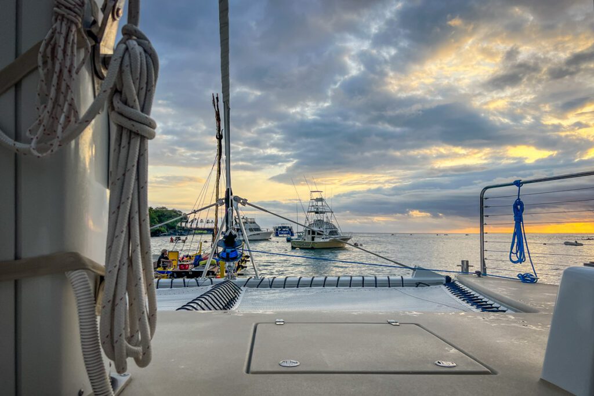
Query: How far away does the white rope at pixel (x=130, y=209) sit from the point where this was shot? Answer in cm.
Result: About 100.0 cm
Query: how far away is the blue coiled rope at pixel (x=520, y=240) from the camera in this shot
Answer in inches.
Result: About 109.9 in
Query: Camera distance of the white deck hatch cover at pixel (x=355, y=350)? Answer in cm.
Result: About 138.7 cm
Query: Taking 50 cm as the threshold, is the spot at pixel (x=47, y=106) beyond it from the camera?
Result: Yes
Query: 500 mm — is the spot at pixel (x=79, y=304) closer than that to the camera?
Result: No
